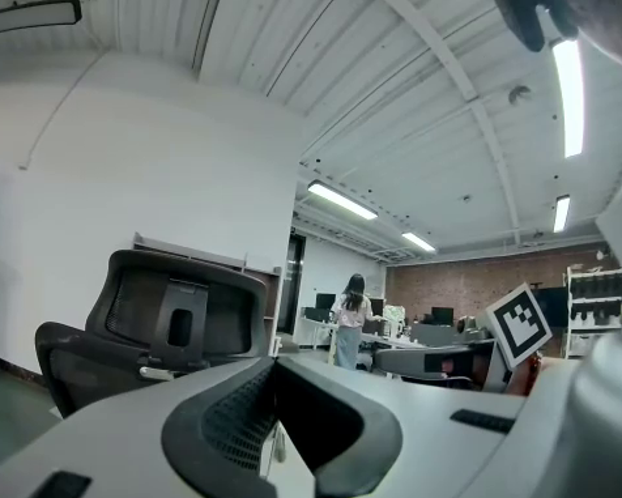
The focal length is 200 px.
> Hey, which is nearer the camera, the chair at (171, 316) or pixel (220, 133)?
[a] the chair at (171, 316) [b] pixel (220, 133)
a
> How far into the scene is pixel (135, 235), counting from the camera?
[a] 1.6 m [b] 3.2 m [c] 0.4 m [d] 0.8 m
d
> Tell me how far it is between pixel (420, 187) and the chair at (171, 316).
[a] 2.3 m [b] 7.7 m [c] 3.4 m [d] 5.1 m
c
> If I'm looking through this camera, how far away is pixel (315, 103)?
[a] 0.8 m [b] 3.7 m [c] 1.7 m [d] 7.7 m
c
